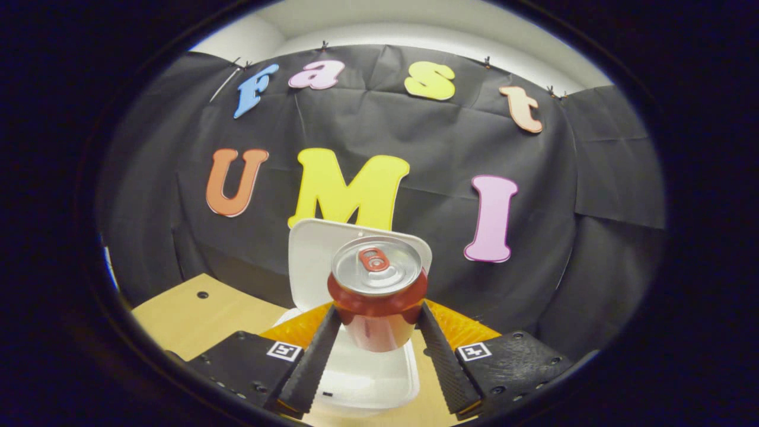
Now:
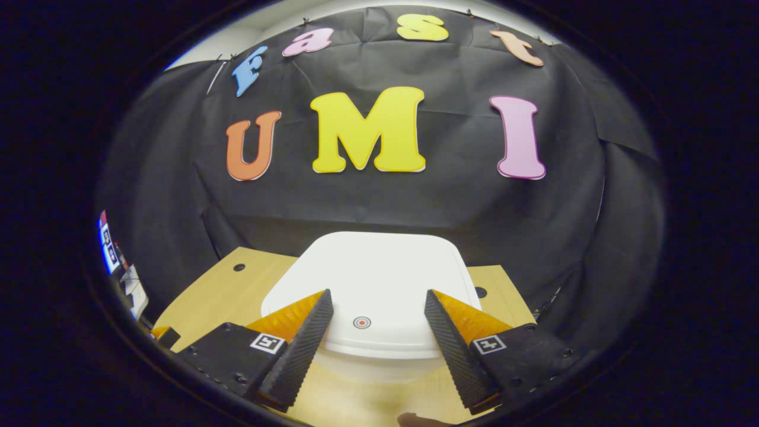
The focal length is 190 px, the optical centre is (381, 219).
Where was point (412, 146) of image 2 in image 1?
[386, 225]
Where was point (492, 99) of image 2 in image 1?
[474, 180]
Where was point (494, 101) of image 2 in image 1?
[476, 182]
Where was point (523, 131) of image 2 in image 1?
[497, 215]
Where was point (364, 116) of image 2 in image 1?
[346, 182]
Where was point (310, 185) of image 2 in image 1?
[282, 240]
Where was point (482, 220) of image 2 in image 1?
[440, 295]
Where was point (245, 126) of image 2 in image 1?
[232, 156]
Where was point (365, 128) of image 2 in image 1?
[345, 196]
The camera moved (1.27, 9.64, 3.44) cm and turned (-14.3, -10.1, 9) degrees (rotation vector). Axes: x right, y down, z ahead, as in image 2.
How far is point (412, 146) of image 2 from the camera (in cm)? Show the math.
Match in image 1: (386, 225)
Lens distortion: too large to triangulate
Depth ≈ 49.4 cm
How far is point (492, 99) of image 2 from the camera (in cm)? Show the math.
Match in image 1: (474, 180)
Lens distortion: too large to triangulate
Depth ≈ 37.2 cm
